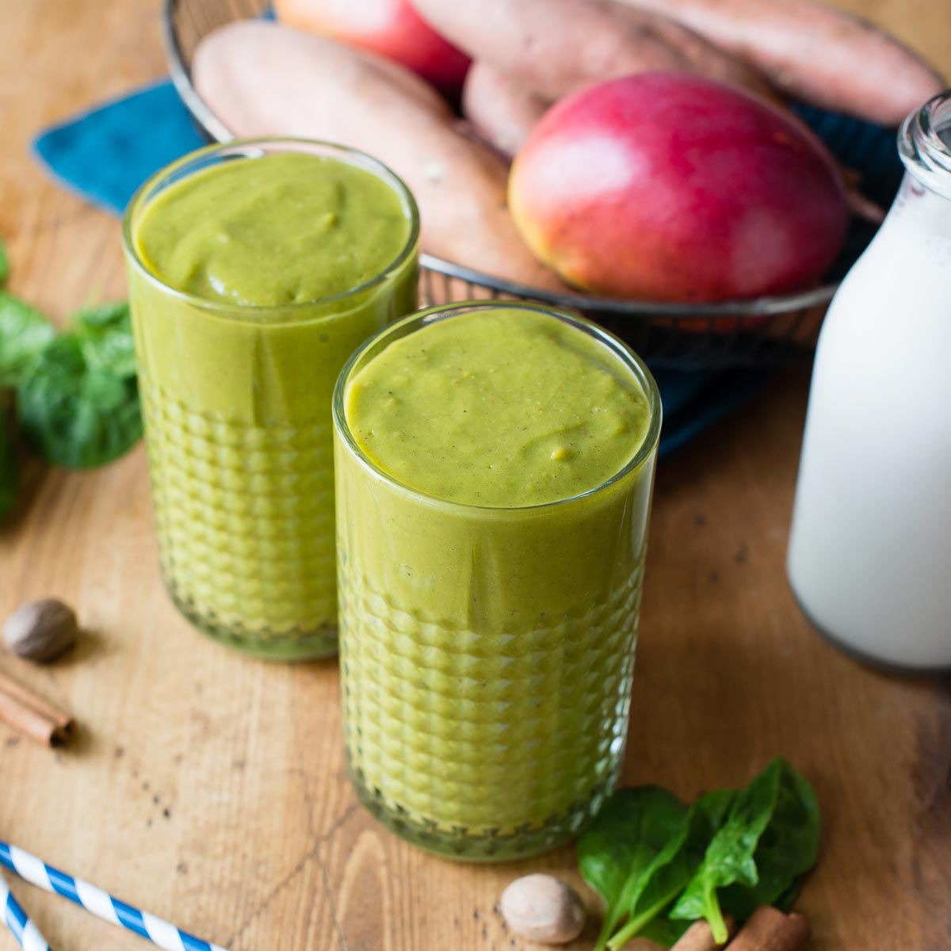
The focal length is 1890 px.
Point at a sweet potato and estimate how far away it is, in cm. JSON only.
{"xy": [376, 127], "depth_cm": 58.1}
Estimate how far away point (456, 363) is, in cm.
43.0
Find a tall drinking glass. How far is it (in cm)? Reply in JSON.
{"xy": [486, 622], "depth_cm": 42.3}
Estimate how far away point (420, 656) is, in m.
0.438
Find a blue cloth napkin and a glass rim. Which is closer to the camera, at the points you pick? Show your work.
Blue cloth napkin: at (167, 134), depth ~ 69.0 cm
Glass rim: at (475, 305), depth ~ 44.7 cm
Comparison: 44.7 < 69.0
Closer: glass rim
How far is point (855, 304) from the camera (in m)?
0.471
